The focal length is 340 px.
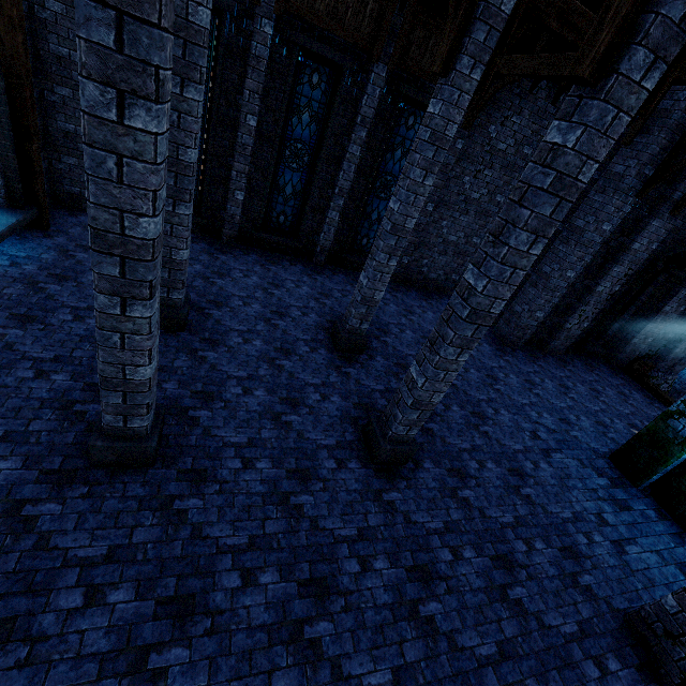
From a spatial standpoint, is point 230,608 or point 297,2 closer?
point 230,608

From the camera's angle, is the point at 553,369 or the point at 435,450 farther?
the point at 553,369

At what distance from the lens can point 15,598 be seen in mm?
3213

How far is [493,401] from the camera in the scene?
8.77 metres

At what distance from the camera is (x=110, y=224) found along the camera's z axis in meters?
2.77

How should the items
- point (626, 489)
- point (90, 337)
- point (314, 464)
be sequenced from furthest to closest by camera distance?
point (626, 489)
point (90, 337)
point (314, 464)

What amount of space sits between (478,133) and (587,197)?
3703mm

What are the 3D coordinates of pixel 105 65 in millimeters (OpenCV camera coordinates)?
(-1534, -1791, 2217)

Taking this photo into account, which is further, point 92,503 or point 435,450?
point 435,450

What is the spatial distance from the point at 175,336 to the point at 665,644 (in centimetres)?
901

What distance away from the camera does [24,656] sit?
2957 mm

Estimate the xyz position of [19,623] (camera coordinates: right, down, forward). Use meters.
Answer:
(-2.92, 2.53, 3.10)

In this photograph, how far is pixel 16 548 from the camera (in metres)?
3.49

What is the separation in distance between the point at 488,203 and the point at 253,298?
8862 mm

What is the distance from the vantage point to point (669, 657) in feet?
15.1

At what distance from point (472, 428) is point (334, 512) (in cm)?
402

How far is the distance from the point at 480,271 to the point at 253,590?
4564 millimetres

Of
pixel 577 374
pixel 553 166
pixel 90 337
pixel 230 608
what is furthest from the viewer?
pixel 577 374

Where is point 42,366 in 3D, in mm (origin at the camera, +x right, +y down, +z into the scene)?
(-4599, 352, 5246)

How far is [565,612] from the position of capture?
491 cm

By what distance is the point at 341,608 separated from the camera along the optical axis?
403cm

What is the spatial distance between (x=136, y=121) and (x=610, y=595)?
844cm

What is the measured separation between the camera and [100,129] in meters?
2.40
